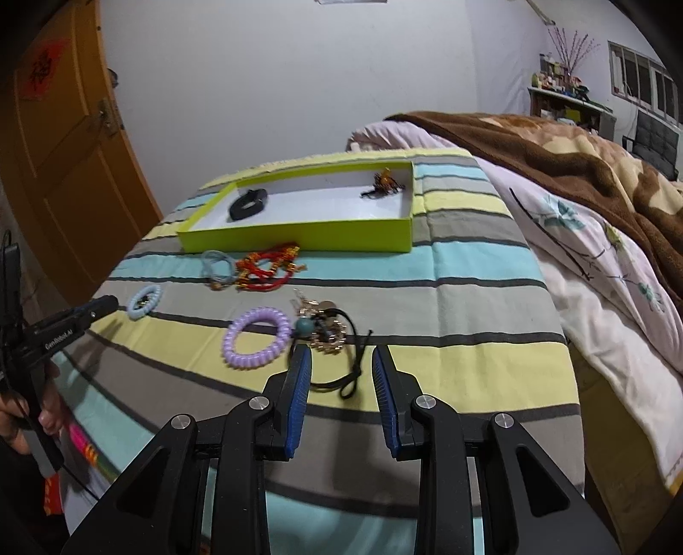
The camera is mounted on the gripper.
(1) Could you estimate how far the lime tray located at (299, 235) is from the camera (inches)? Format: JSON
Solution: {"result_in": 9.3}
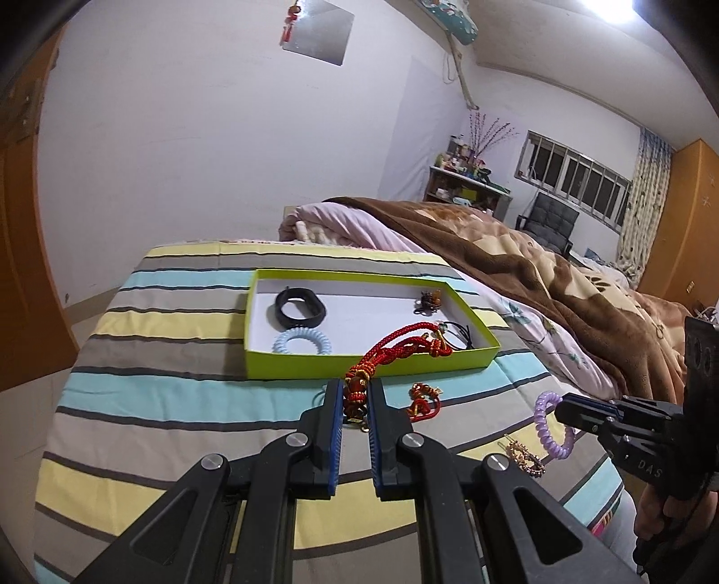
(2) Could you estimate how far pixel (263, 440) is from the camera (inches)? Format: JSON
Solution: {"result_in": 7.3}
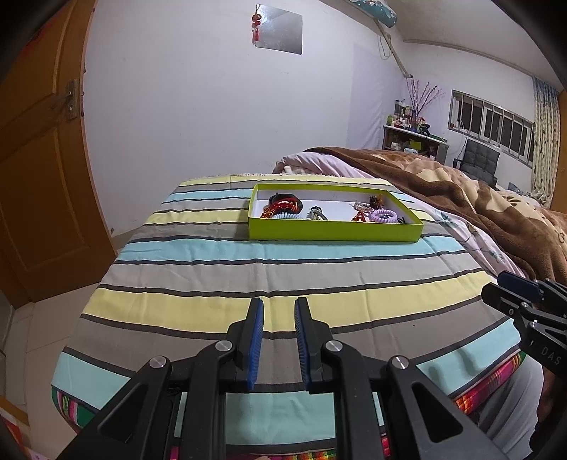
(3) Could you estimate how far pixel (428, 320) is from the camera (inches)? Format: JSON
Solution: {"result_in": 7.4}
